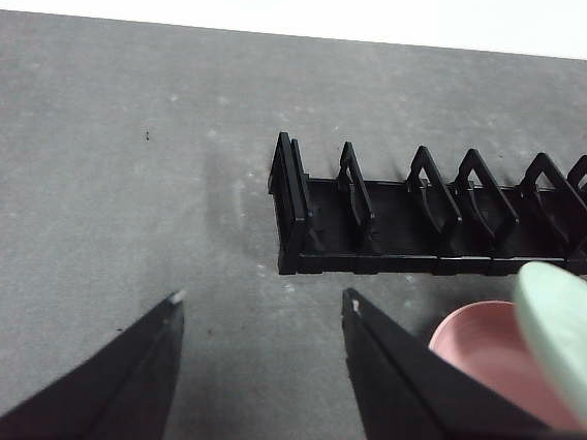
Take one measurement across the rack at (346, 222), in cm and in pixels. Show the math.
True size: about 12.1 cm
Edges: (427, 150), (427, 272)
Apparent size = 272 - 150 = 122 px
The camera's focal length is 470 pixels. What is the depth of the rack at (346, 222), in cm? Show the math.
Depth = focal length * true size / apparent size = 470 * 12.1 / 122 = 46.6 cm
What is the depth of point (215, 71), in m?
0.666
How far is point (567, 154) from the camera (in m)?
0.650
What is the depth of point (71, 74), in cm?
61.1
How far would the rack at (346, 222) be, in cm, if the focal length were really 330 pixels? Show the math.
Depth = focal length * true size / apparent size = 330 * 12.1 / 122 = 32.7 cm
